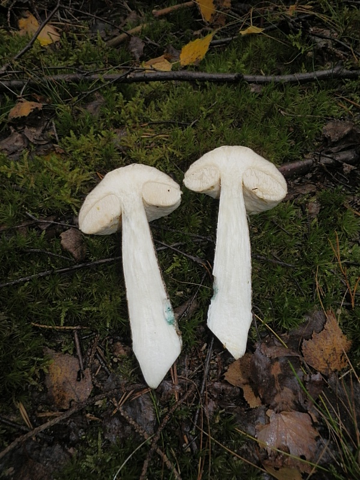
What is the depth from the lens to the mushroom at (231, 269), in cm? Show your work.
Edges: (254, 152), (207, 327)
Actual span across the line of sight ≈ 15.5 cm
Span in the image = √((254 - 207)² + (327 - 152)²) = 181 px
Focal length ≈ 330 px
Depth = focal length · actual span / span in the image = 330 · 15.5 / 181 = 28.3 cm
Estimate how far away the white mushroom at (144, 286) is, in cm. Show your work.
Edges: (150, 166), (149, 386)
Actual span across the line of sight ≈ 18.1 cm
Span in the image = √((150 - 149)² + (386 - 166)²) = 220 px
Depth = focal length · actual span / span in the image = 330 · 18.1 / 220 = 27.2 cm
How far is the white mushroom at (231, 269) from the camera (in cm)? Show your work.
Edges: (254, 152), (207, 327)
Actual span across the line of sight ≈ 15.5 cm
Span in the image = √((254 - 207)² + (327 - 152)²) = 181 px
Depth = focal length · actual span / span in the image = 330 · 15.5 / 181 = 28.3 cm
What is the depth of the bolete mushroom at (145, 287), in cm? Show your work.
Edges: (152, 167), (150, 387)
Actual span across the line of sight ≈ 18.2 cm
Span in the image = √((152 - 150)² + (387 - 167)²) = 220 px
Depth = focal length · actual span / span in the image = 330 · 18.2 / 220 = 27.3 cm
